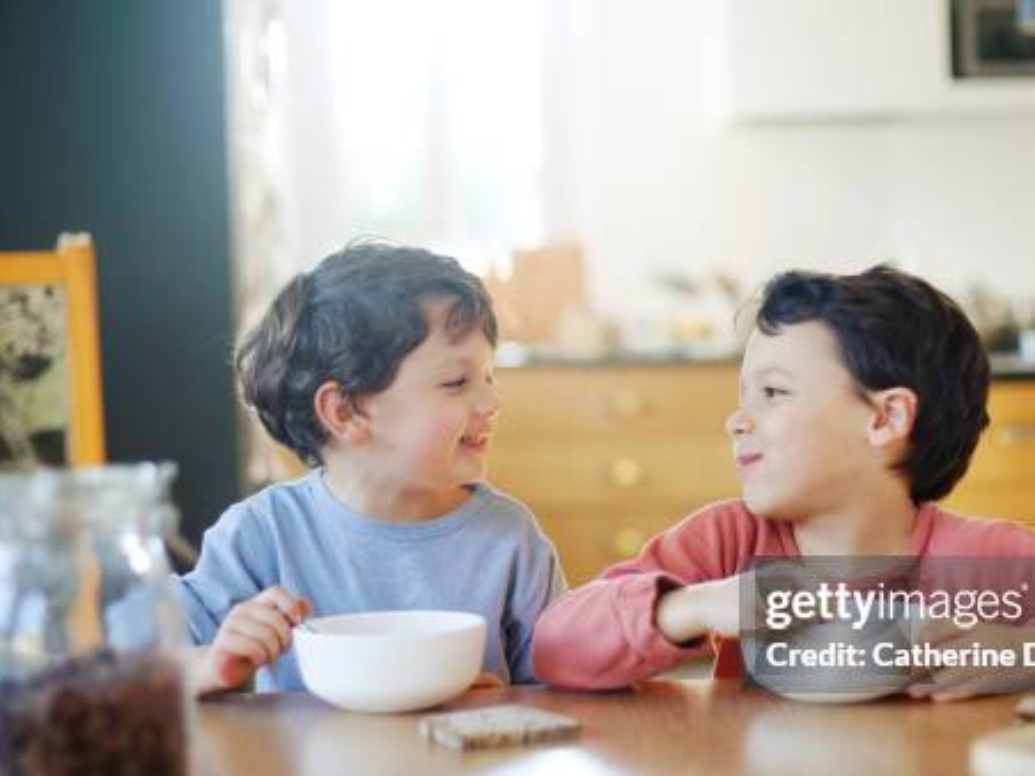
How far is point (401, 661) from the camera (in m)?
1.111
